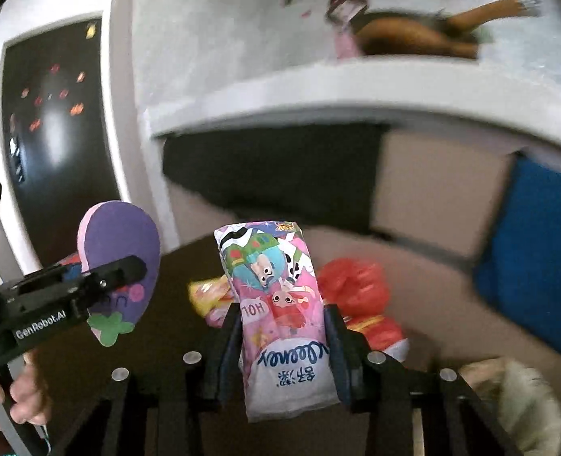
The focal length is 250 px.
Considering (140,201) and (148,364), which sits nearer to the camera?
(148,364)

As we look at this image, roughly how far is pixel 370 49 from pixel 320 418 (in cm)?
61.2

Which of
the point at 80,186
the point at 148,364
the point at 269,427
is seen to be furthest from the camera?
the point at 80,186

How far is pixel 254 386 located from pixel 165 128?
28.95 inches

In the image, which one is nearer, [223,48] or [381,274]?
[381,274]

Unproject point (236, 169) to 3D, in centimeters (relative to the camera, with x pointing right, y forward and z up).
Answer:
(-8.0, 44.5, 10.8)

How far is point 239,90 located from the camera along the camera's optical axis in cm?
36.2

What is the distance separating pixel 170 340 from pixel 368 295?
29.5 centimetres

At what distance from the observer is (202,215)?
0.693 meters

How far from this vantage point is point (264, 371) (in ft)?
0.299

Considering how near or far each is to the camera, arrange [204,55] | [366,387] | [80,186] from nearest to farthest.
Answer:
[366,387] → [204,55] → [80,186]

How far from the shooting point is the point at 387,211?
290mm

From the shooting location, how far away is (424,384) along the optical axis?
0.196 ft

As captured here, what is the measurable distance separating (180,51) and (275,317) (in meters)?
1.018

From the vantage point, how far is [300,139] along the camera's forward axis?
0.334 meters

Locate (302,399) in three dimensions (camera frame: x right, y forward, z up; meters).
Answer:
(0.009, 0.086, -0.072)

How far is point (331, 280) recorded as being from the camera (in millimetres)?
328

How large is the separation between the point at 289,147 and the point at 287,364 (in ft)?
1.021

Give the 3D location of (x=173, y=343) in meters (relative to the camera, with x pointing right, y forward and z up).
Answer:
(-0.161, 0.318, -0.171)

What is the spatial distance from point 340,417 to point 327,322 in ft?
0.650

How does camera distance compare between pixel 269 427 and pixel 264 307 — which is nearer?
pixel 264 307

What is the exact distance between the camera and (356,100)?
0.793 feet

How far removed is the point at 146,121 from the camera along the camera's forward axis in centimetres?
72.5
